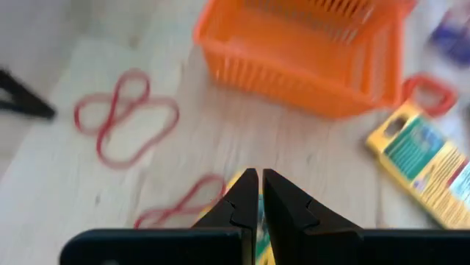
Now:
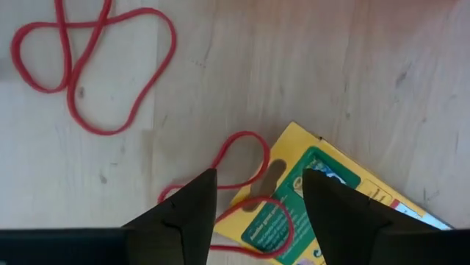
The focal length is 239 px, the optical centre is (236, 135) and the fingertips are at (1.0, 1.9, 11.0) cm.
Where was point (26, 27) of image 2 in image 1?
[90, 99]
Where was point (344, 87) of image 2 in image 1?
[275, 159]
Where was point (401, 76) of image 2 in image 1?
[309, 157]
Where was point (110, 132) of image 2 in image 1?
[118, 165]
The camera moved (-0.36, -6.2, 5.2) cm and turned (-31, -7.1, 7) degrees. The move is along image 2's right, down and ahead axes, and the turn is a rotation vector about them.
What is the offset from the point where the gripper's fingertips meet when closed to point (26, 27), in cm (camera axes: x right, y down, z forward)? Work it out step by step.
Match in image 1: (90, 99)
Lens distortion: small
Without the rotation = (90, 99) rotated by (31, 7.1, -7) degrees = (87, -30)
Shift in x = 87 - 26 = 61 px
Pixels from centre = 87 - 236 = -149 px
Depth = (focal length * move right - pixels from centre * move ahead) / shift = (239 * (-0.36) - (-149) * 5.2) / 61 = (-86.04 - (-774.8)) / 61 = 688.76 / 61 = 11.3 cm
Right of the camera ~ -10.1 cm
Down from the camera ~ -5.1 cm
From the fingertips = (right, down, depth) - fingertips = (-10.1, -5.1, 11.3) - (1.0, 1.9, 11.0) = (-11.1, -7.0, 0.3) cm
Between the fingers? no
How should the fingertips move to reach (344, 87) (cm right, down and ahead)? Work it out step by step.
Match in image 1: (275, 159)
Lens distortion: small
Without the rotation = (275, 159) rotated by (31, 7.1, -7) degrees = (307, 13)
Shift in y = 13 - 87 = -74 px
Pixels from centre = 13 - 135 = -122 px
Depth = (focal length * move down - pixels from centre * move ahead) / shift = (239 * (-6.2) - (-122) * 5.2) / (-74) = (-1481.8 - (-634.4)) / (-74) = -847.4 / (-74) = 11.5 cm
Right of the camera = (x - centre x) * depth / focal length = (344 - 236) * 11.5 / 239 = 5.2 cm
Down from the camera = (y - centre y) * depth / focal length = (87 - 135) * 11.5 / 239 = -2.3 cm
From the fingertips = (right, down, depth) - fingertips = (5.2, -2.3, 11.5) - (1.0, 1.9, 11.0) = (4.2, -4.2, 0.5) cm
Between the fingers? no
